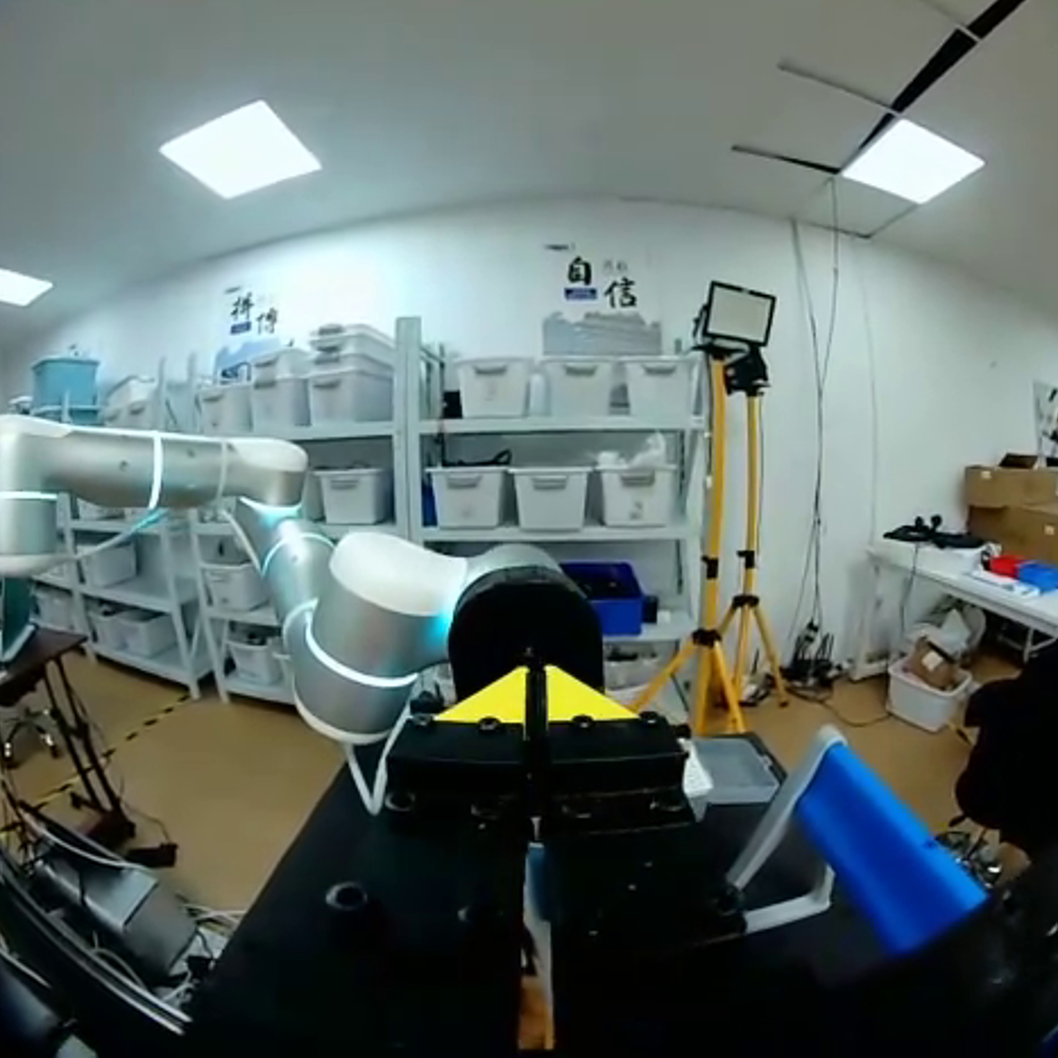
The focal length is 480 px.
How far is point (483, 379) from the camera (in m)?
1.76
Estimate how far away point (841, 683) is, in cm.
213.4
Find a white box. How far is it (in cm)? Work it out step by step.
Pixel: (547, 492)
Edge pixels: (517, 498), (585, 498)
Apparent size = 585 - 517 = 68 px
True size ≈ 24.6 cm
Distance = focal length × true size / apparent size = 480 × 24.6 / 68 = 173.6 cm
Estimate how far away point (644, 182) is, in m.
2.02
